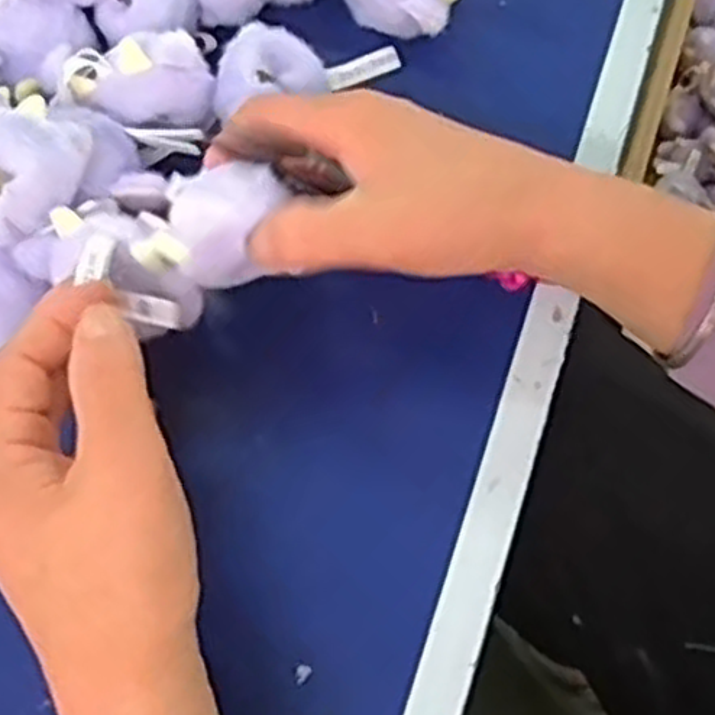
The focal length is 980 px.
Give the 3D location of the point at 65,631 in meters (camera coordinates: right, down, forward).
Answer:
(-0.085, 0.080, 0.296)

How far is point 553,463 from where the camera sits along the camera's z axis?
0.455m

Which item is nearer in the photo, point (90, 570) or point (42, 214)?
point (90, 570)

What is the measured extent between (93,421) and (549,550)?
24.6cm

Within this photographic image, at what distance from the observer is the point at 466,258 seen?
0.352 meters

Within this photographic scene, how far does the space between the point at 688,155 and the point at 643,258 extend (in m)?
0.736

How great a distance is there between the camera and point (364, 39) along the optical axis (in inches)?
19.03

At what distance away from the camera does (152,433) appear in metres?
0.308

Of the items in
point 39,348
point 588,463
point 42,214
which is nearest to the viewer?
point 39,348

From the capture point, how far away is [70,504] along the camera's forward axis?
0.968 feet

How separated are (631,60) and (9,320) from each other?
1.010ft

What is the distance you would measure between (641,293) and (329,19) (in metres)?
0.229

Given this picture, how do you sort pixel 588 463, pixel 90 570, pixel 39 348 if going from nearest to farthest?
1. pixel 90 570
2. pixel 39 348
3. pixel 588 463

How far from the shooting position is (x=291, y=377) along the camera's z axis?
1.340ft

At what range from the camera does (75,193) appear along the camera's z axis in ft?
1.294

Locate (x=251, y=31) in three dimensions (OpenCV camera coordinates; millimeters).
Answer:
(-49, -150, 442)

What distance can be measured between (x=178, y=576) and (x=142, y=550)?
1.6 cm

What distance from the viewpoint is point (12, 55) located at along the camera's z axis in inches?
17.87

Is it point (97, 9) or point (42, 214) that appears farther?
point (97, 9)

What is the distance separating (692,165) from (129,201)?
774mm

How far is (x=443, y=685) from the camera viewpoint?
1.154ft

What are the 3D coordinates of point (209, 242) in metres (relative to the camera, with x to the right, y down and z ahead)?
(-0.053, -0.042, 0.352)
